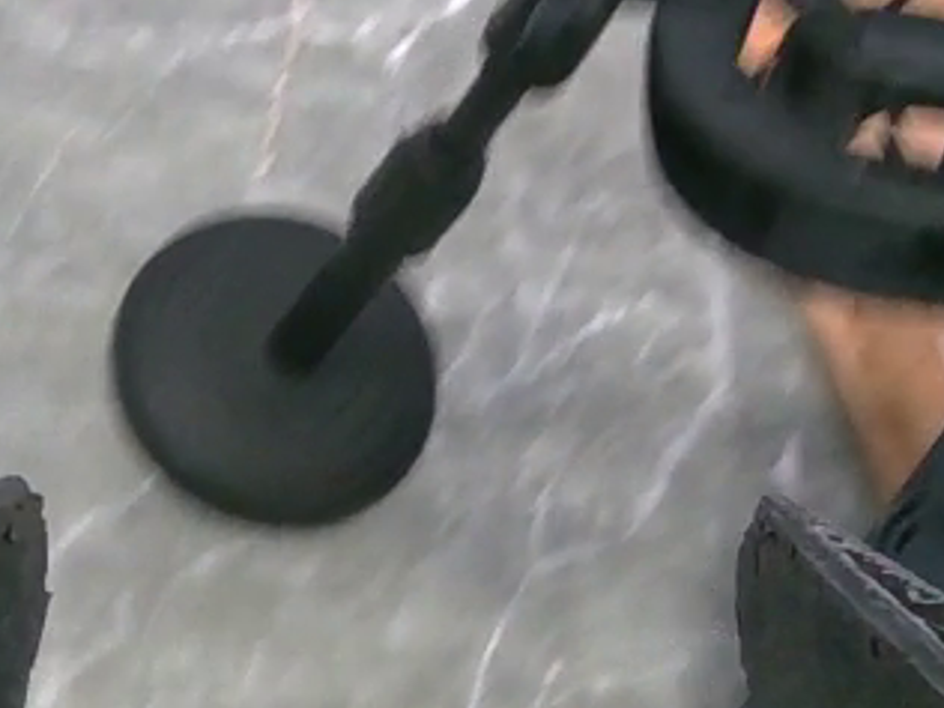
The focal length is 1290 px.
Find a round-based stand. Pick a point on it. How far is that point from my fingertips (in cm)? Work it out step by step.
Where the fingertips would meet: pixel (391, 512), depth ≈ 14.9 cm
Round-based stand: pixel (285, 443), depth ≈ 40.9 cm
Forward = object depth - fingertip depth = 40.9 - 14.9 = 26.0 cm
Right of the fingertips ≈ -4.4 cm
Down from the fingertips ≈ 0.9 cm
Distance = sqrt(forward^2 + right^2 + down^2) = sqrt(26.0^2 + (-4.4)^2 + 0.9^2) = 26.4 cm
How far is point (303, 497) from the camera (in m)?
0.408
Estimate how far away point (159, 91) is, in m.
0.455
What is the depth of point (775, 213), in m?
0.210
